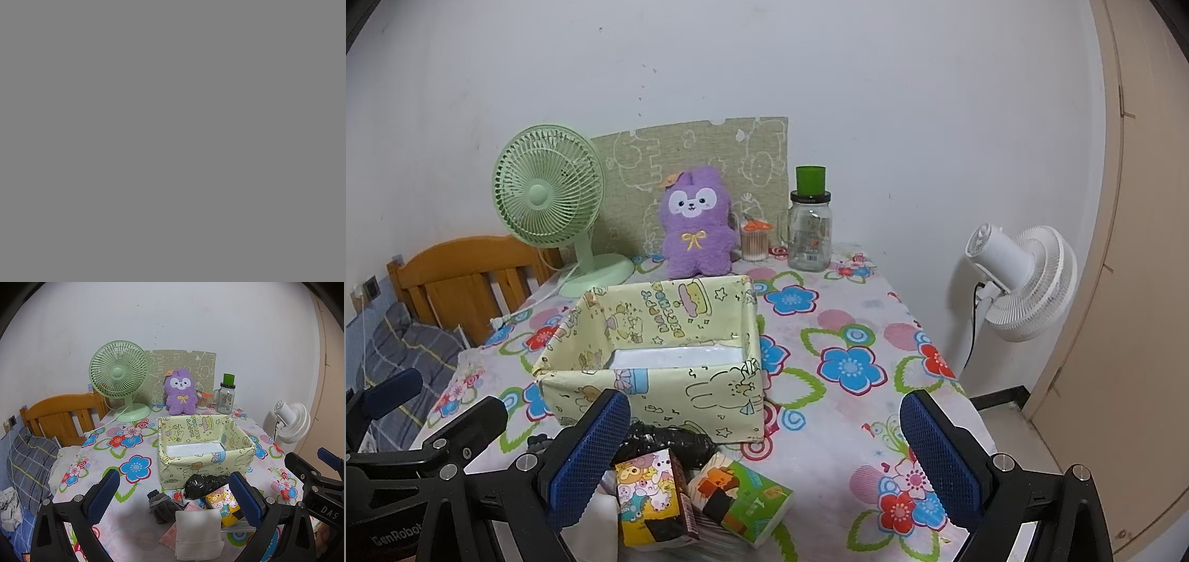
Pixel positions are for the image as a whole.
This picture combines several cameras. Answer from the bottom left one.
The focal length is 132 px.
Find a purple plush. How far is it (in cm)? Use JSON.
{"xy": [180, 392], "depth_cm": 54.4}
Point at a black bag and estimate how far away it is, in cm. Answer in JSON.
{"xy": [204, 485], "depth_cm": 21.2}
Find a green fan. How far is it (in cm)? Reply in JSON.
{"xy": [120, 381], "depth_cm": 39.6}
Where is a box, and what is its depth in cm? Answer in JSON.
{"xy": [206, 465], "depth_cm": 22.5}
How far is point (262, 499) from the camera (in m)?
0.060
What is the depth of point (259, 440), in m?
0.411
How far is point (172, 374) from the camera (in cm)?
56.6
